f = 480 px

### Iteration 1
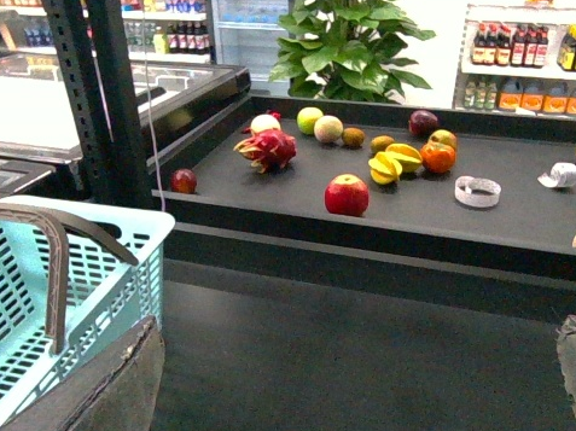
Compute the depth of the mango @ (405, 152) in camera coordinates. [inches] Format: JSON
{"estimate_in": 46.3}
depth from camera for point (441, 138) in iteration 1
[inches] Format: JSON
{"estimate_in": 46.9}

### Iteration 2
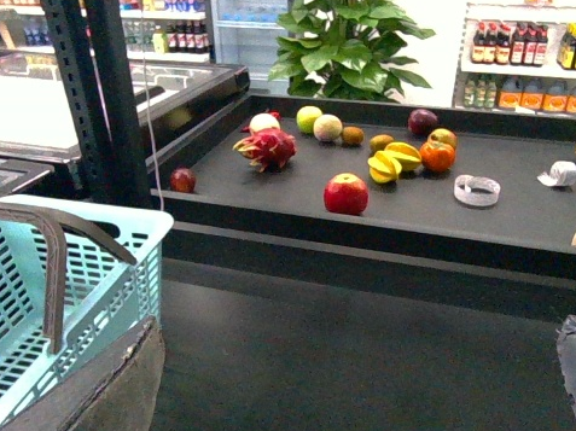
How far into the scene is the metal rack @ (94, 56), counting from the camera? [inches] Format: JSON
{"estimate_in": 32.6}
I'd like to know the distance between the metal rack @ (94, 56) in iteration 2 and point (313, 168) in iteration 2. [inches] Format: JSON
{"estimate_in": 22.0}

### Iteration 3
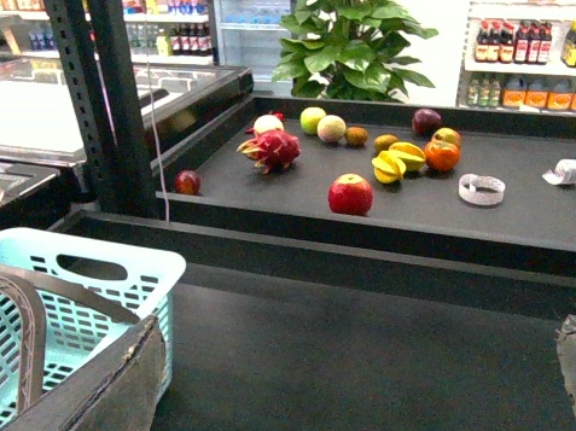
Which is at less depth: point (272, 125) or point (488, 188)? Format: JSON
{"estimate": "point (488, 188)"}
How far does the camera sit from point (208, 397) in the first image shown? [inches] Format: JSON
{"estimate_in": 24.5}

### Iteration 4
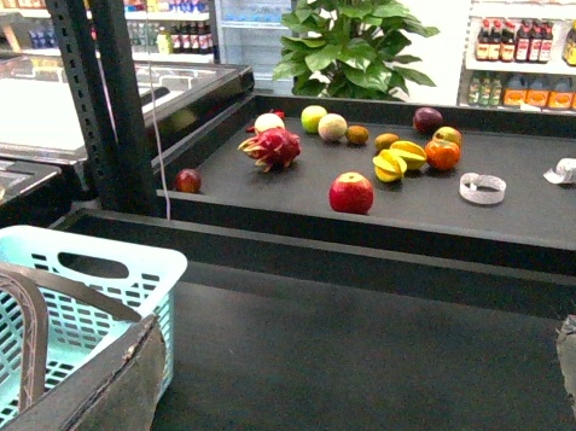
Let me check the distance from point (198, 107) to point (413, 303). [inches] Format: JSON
{"estimate_in": 32.6}
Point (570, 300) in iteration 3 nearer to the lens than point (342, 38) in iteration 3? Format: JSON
{"estimate": true}
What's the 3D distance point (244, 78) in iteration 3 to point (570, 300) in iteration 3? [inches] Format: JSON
{"estimate_in": 44.9}
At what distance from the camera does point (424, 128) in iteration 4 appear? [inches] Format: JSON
{"estimate_in": 53.1}
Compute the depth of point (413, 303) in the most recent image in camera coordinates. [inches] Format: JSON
{"estimate_in": 29.8}
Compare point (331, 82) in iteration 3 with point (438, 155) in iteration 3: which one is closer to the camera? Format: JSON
{"estimate": "point (438, 155) in iteration 3"}
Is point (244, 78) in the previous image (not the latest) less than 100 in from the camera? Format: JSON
{"estimate": true}
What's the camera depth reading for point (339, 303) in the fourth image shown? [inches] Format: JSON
{"estimate_in": 30.1}
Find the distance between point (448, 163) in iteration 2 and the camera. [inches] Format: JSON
{"estimate_in": 45.2}
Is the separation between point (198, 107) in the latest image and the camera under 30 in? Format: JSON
{"estimate": false}
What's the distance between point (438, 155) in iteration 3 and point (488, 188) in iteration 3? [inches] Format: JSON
{"estimate_in": 6.1}
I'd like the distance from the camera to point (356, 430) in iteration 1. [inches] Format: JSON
{"estimate_in": 22.6}
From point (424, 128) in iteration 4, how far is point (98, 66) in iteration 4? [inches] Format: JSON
{"estimate_in": 34.5}
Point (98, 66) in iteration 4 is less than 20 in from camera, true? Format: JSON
{"estimate": false}
